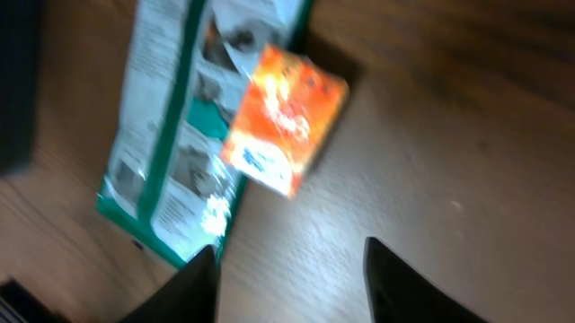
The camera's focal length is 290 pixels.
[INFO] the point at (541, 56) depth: 5.4 inches.
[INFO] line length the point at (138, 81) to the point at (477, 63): 9.1 inches.
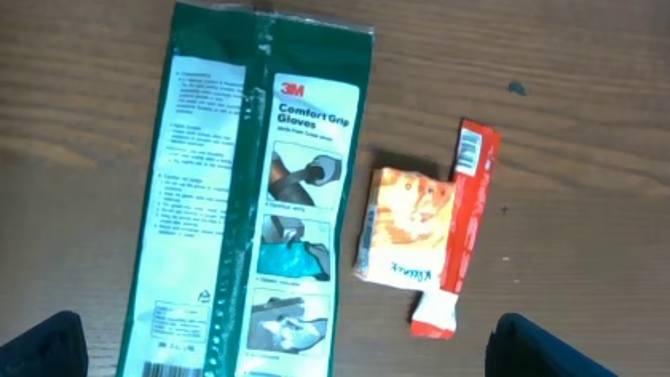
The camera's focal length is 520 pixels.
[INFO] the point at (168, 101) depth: 12.9 inches.
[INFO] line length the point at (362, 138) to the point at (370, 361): 6.0 inches.
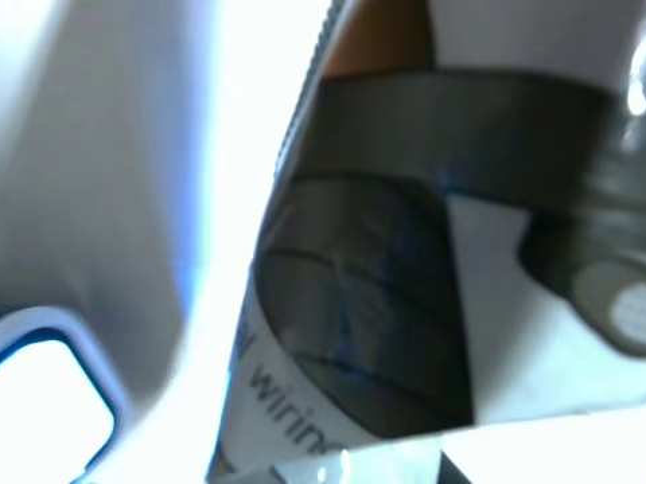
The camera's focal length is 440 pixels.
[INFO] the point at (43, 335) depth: 6.9 inches.
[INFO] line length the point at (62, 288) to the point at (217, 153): 4.5 inches.
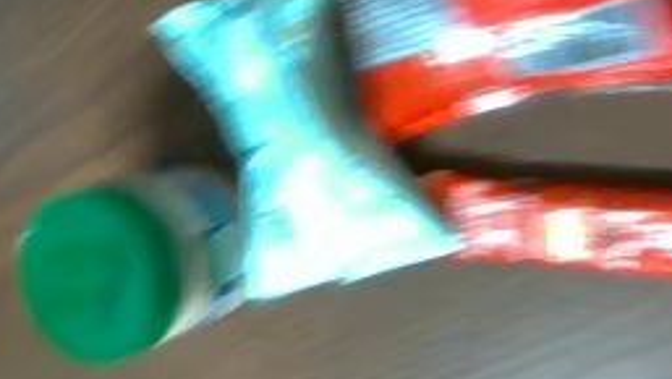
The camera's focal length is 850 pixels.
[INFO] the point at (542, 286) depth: 12.5 inches.
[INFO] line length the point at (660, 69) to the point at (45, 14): 11.0 inches.
